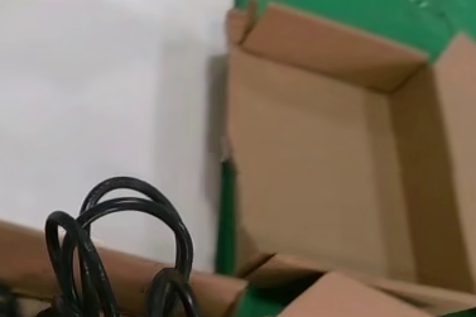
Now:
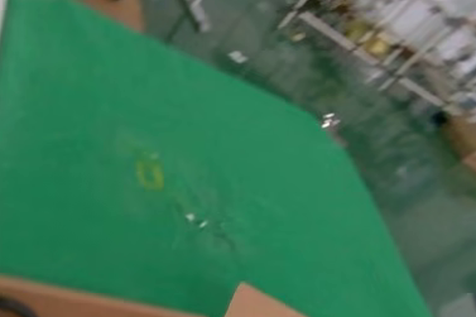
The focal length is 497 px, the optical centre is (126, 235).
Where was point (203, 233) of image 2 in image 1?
[423, 11]
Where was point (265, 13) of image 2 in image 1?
out of view
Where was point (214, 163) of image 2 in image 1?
out of view
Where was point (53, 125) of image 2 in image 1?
out of view
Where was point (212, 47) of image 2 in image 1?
out of view
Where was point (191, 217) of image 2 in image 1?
out of view
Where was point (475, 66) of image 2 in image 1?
out of view
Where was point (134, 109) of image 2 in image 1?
out of view
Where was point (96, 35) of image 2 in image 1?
out of view
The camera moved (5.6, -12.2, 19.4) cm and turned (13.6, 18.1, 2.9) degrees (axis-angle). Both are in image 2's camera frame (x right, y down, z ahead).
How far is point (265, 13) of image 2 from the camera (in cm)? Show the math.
Match in image 1: out of view, so can't triangulate
Depth by eye ≈ 397.5 cm
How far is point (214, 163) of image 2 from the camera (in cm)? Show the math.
Match in image 1: out of view, so can't triangulate
Depth by eye ≈ 60.4 cm
